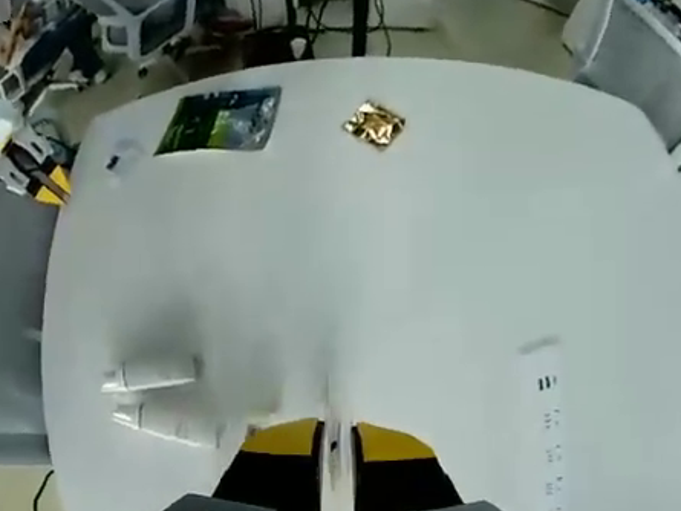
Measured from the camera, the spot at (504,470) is 24.0cm away.
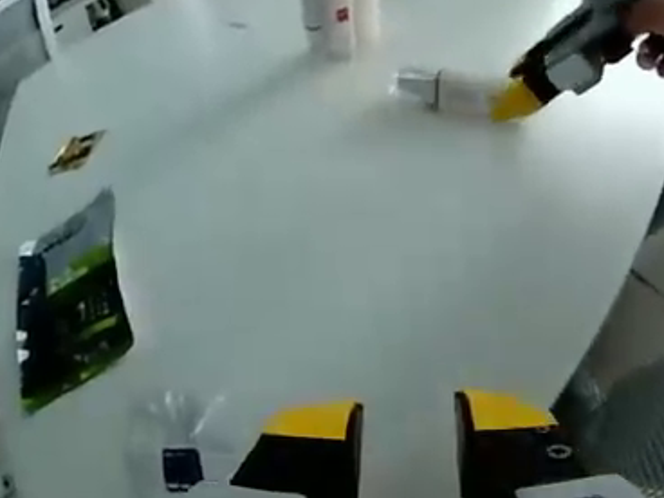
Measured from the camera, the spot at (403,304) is 19.5cm away.
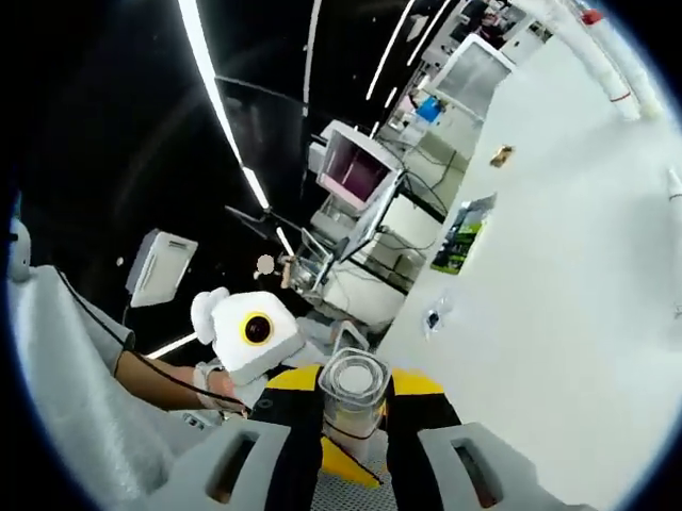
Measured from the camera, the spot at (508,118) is 37.8cm away.
